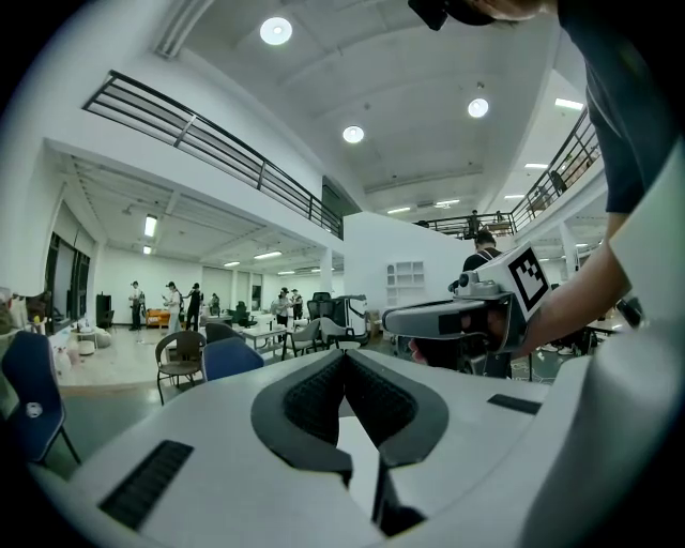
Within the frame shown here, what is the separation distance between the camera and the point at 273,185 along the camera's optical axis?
415.0 cm

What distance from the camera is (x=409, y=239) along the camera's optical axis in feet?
18.599

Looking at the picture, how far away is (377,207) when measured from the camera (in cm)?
1101.6

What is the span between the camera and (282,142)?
14.387ft

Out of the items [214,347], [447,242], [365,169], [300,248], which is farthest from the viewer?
[365,169]

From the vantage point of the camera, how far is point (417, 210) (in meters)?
10.205

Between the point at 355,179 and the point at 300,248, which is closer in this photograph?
the point at 300,248

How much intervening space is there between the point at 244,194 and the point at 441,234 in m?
6.222

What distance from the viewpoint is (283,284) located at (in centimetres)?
913.7

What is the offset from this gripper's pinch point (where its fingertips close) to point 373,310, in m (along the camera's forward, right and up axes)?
(5.729, 1.086, -1.531)

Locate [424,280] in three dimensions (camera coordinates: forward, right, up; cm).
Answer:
(528.5, 282.0, -43.8)

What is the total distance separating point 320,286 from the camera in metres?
5.958

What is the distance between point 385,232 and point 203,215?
19.704 feet

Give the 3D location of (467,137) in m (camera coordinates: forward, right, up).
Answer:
(4.956, 5.549, 5.894)

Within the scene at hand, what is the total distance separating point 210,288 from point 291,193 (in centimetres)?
689.0

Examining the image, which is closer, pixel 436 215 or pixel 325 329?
pixel 325 329

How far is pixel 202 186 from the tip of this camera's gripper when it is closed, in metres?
3.730

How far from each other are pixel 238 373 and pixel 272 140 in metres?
5.826

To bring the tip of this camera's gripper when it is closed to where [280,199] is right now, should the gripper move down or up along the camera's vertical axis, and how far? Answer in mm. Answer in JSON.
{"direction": "up", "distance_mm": 2102}

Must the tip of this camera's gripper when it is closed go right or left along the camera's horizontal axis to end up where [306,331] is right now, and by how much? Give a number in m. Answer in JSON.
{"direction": "left", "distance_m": 0.658}

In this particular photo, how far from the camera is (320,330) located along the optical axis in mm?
3038

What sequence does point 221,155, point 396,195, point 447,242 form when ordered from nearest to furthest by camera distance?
point 221,155, point 447,242, point 396,195

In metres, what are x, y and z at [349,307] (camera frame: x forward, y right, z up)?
(4.824, 0.179, -1.198)

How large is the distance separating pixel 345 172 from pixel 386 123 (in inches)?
116.89

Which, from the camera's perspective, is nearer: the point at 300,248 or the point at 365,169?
the point at 300,248

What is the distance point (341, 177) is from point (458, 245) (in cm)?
586.8

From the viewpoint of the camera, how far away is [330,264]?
6073mm
